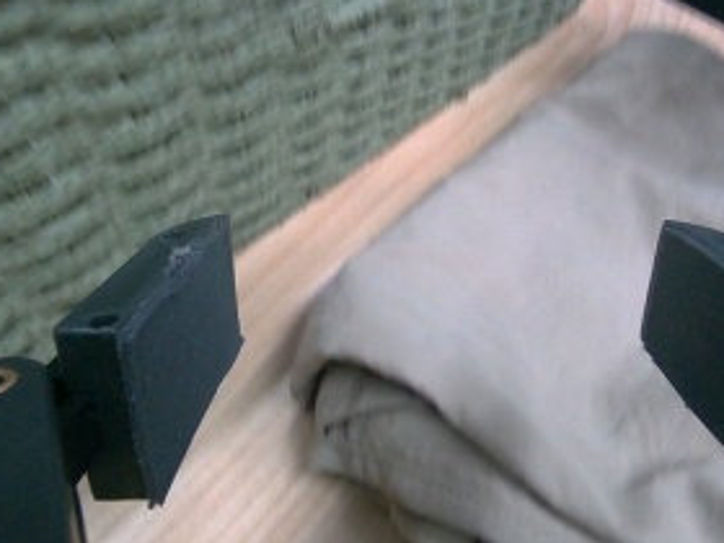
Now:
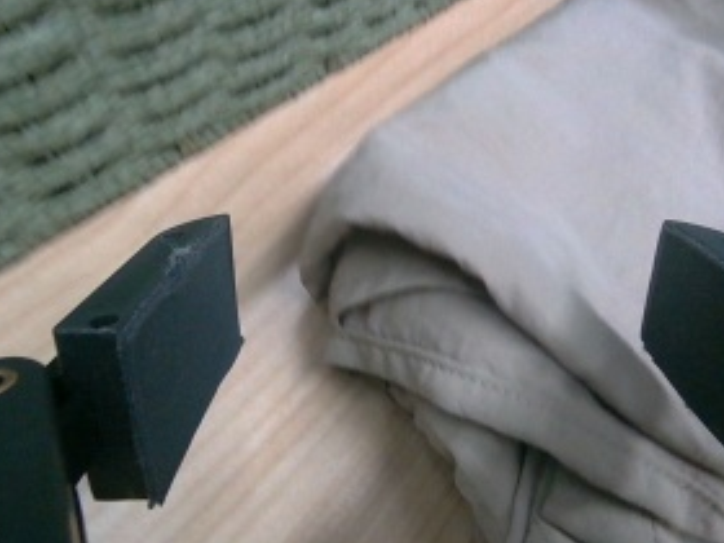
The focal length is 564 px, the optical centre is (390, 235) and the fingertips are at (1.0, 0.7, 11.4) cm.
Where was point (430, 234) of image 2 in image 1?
[394, 365]
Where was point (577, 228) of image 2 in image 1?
[526, 333]
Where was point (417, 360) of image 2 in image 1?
[388, 466]
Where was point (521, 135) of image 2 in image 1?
[475, 253]
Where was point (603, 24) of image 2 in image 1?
[546, 143]
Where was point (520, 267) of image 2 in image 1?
[468, 384]
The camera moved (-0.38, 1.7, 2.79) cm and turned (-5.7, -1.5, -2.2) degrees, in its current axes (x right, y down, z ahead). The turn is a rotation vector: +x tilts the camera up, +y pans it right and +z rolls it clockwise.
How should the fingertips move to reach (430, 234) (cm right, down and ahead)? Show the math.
Same point in image 1: (394, 365)
Lens distortion: small
With the camera's turn undone = (394, 365) rotated by (5.7, 1.5, 2.2) degrees = (405, 307)
Shift in y = 307 - 234 = 73 px
Pixels from centre = 307 - 235 = 72 px
Depth = (focal length * move down - pixels from centre * move ahead) / shift = (564 * 1.7 - 72 * 2.79) / 73 = (958.8 - 200.88) / 73 = 757.92 / 73 = 10.4 cm
Right of the camera = (x - centre x) * depth / focal length = (430 - 390) * 10.4 / 564 = 0.7 cm
Down from the camera = (y - centre y) * depth / focal length = (234 - 235) * 10.4 / 564 = 0.0 cm
From the fingertips = (right, down, depth) - fingertips = (0.7, 0.0, 10.4) - (1.0, 0.7, 11.4) = (-0.3, -0.7, -1.0) cm
Between the fingers? maybe
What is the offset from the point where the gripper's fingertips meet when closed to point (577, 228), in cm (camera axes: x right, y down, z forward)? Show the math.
Same point in image 1: (526, 333)
Lens distortion: small
With the camera's turn undone = (526, 333) rotated by (5.7, 1.5, 2.2) degrees = (537, 282)
Shift in y = 282 - 228 = 54 px
Pixels from centre = 282 - 235 = 47 px
Depth = (focal length * move down - pixels from centre * move ahead) / shift = (564 * 1.7 - 47 * 2.79) / 54 = (958.8 - 131.13) / 54 = 827.67 / 54 = 15.3 cm
Right of the camera = (x - centre x) * depth / focal length = (577 - 390) * 15.3 / 564 = 5.1 cm
Down from the camera = (y - centre y) * depth / focal length = (228 - 235) * 15.3 / 564 = -0.2 cm
From the fingertips = (right, down, depth) - fingertips = (5.1, -0.2, 15.3) - (1.0, 0.7, 11.4) = (4.1, -0.9, 3.9) cm
Between the fingers? no
